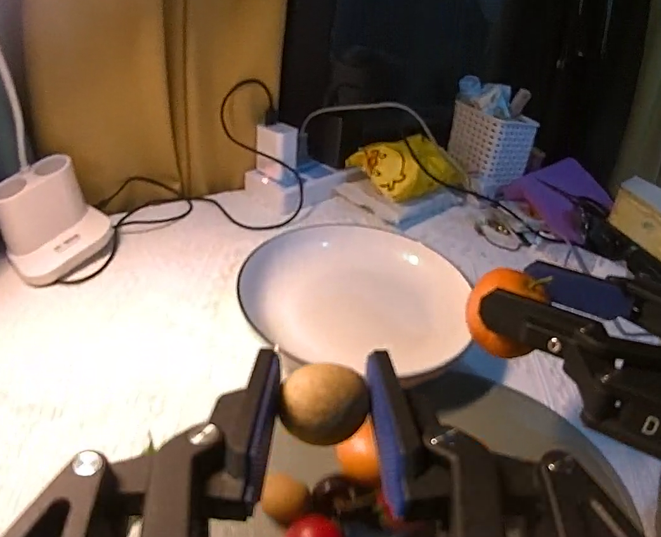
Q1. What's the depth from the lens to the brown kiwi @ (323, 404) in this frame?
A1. 0.100 meters

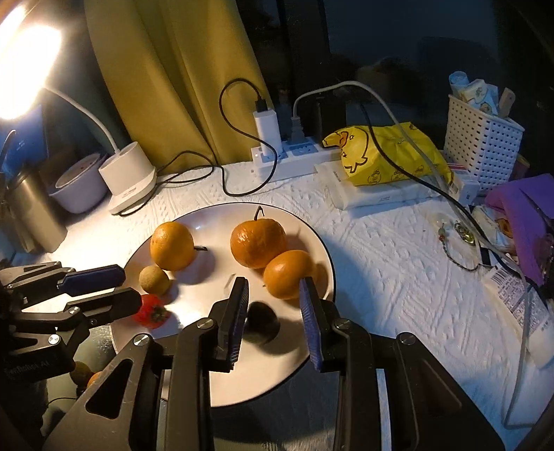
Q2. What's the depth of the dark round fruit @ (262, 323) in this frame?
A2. 0.117 meters

